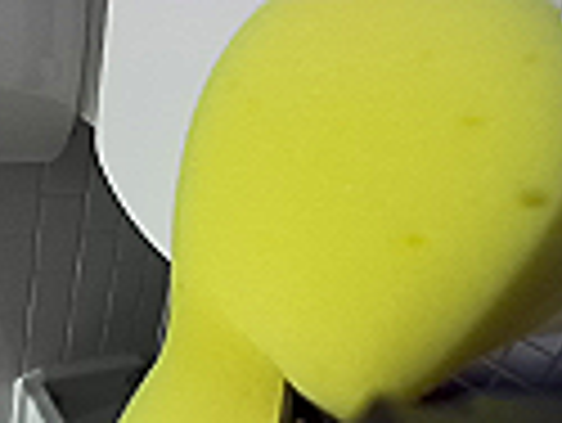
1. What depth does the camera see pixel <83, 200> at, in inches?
approx. 30.0 in
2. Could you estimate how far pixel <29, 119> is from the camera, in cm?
approx. 46.8 cm
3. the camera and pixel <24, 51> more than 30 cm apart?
yes
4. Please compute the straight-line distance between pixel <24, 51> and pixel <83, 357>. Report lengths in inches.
approx. 28.6 in
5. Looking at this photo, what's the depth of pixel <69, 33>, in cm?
approx. 45.5 cm
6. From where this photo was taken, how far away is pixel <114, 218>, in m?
approx. 0.825 m
